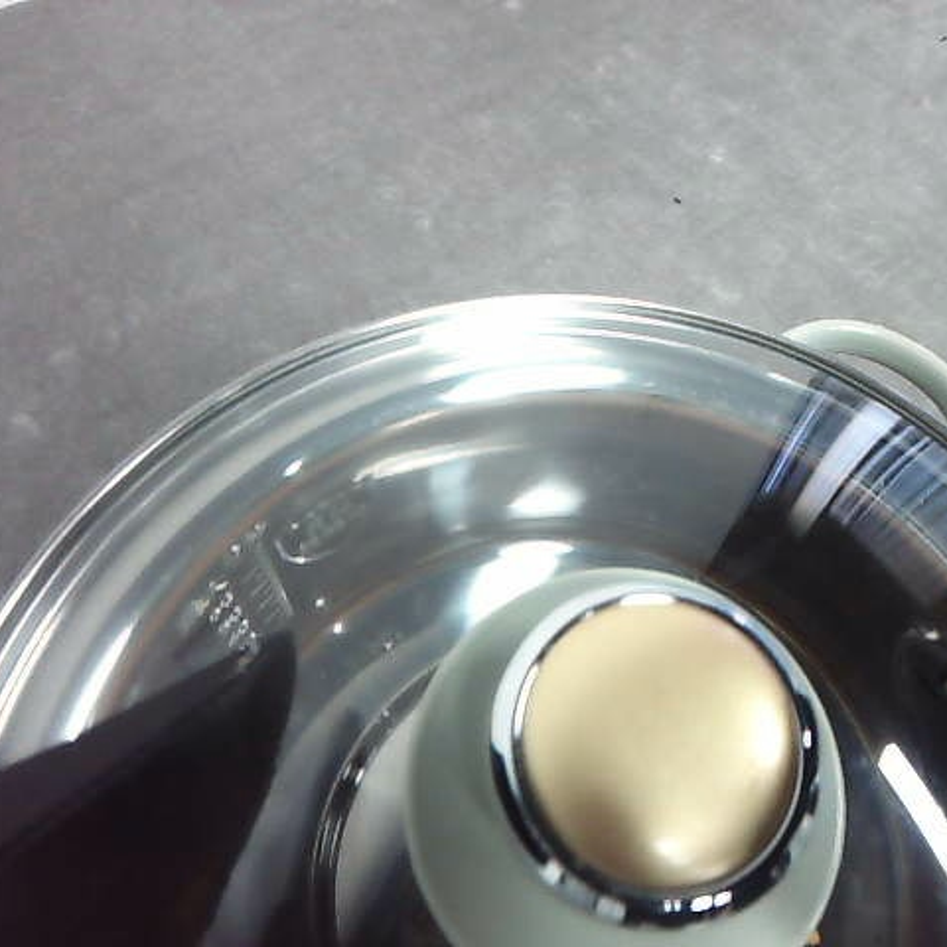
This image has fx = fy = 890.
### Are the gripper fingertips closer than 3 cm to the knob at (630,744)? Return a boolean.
true

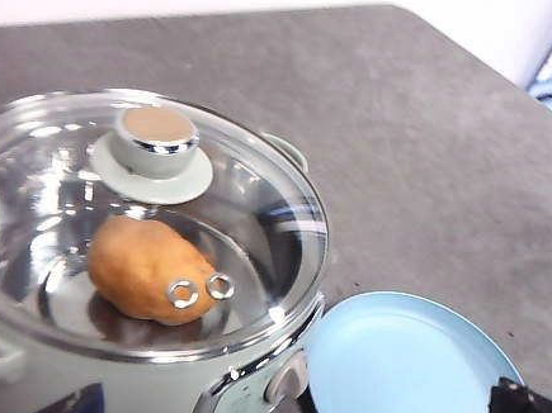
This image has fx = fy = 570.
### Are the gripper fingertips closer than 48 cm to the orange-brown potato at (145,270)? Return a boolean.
true

